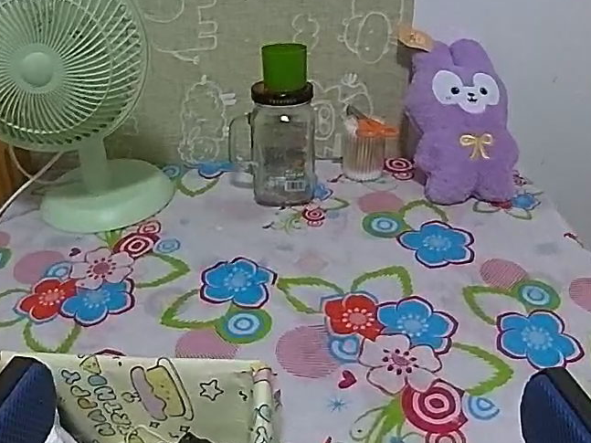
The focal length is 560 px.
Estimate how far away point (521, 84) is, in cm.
76.4
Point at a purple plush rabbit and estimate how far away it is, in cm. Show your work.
Pixel: (464, 121)
Opposite edges: (406, 125), (508, 120)
Span in pixels = √((508 − 406)² + (125 − 120)²) = 102 px
True span ≈ 13.2 cm
Distance from the camera = focal length × true span ÷ span in pixels = 560 × 13.2 ÷ 102 = 72.5 cm
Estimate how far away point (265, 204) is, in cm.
68.3
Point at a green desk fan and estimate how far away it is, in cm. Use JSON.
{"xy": [61, 82], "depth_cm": 51.2}
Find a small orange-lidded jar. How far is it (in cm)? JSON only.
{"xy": [364, 152], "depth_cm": 71.9}
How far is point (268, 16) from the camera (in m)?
0.715
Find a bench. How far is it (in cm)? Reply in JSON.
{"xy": [371, 276], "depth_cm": 54.7}
